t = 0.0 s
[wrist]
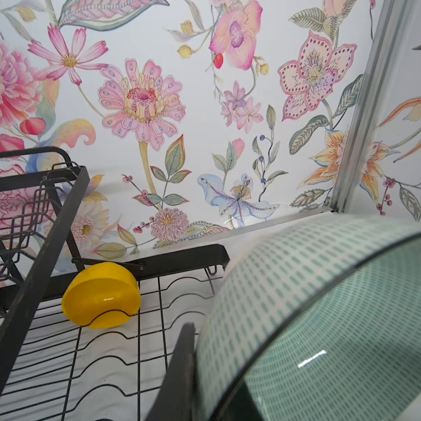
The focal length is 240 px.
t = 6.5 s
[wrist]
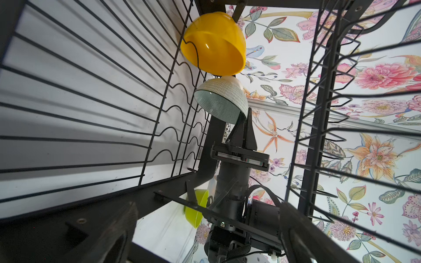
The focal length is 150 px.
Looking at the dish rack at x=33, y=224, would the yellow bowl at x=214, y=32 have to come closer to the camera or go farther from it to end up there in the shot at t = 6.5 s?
Closer.
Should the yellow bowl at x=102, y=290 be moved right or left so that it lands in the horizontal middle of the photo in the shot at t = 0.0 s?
Right.
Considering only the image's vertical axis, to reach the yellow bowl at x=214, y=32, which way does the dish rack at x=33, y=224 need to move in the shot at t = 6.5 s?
Up.
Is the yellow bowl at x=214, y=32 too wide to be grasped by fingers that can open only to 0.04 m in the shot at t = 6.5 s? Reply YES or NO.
YES.
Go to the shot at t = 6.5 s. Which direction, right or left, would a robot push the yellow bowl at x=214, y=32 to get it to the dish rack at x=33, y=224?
Left.
